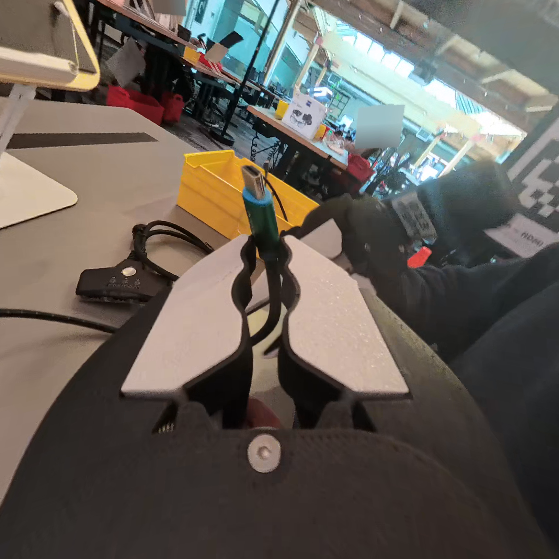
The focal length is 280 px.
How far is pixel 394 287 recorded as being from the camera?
0.759 ft

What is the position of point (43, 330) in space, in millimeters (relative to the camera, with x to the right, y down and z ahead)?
(-226, 47, 257)

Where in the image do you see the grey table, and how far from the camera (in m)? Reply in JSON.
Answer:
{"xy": [43, 252], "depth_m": 0.314}

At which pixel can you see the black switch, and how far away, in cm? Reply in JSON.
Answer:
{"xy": [118, 283], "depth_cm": 30.2}

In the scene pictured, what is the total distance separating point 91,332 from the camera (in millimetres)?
278

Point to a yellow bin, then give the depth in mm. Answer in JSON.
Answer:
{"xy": [221, 192], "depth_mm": 489}

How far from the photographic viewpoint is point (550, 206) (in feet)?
1.921

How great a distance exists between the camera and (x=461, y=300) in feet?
1.367

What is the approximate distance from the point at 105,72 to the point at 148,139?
398.0 centimetres

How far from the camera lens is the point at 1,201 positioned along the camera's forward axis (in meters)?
0.329

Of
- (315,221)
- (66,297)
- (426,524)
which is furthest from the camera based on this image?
(66,297)

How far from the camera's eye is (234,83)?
3702 millimetres

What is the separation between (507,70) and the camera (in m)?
4.497

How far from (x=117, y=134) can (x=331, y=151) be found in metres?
1.659

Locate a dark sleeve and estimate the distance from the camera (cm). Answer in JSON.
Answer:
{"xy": [471, 288], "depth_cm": 41.6}

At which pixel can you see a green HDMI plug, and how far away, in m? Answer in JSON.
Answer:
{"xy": [259, 217], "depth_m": 0.109}

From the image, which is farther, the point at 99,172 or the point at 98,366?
the point at 99,172

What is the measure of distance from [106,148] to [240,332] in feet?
2.222

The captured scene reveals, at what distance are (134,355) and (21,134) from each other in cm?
63.3

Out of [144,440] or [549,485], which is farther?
[549,485]

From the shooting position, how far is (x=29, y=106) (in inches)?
20.87

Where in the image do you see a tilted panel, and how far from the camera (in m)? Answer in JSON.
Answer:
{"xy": [0, 3], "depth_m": 0.248}

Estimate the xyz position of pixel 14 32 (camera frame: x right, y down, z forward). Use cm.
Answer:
(-27.6, -25.8, 25.7)
